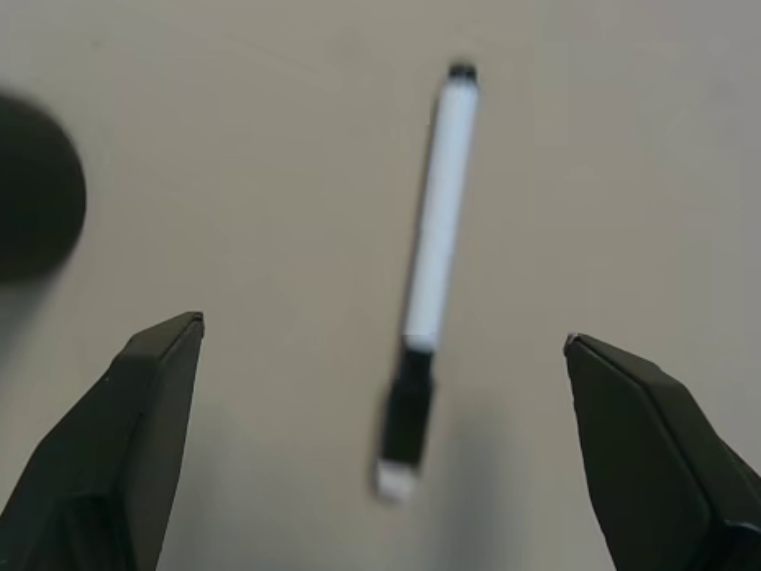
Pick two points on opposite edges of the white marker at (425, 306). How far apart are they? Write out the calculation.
Real span ≈ 12.5 cm
Edges: (393, 499), (466, 64)
Apparent span = √((466 - 393)² + (499 - 64)²) = 441 px
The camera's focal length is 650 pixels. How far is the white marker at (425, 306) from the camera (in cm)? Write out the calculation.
Distance = focal length × real span / apparent span = 650 × 12.5 / 441 = 18.4 cm
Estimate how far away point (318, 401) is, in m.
0.20
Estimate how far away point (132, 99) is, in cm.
20.2
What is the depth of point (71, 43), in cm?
20.5
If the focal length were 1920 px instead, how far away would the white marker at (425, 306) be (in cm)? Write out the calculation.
Distance = focal length × real span / apparent span = 1920 × 12.5 / 441 = 54.4 cm
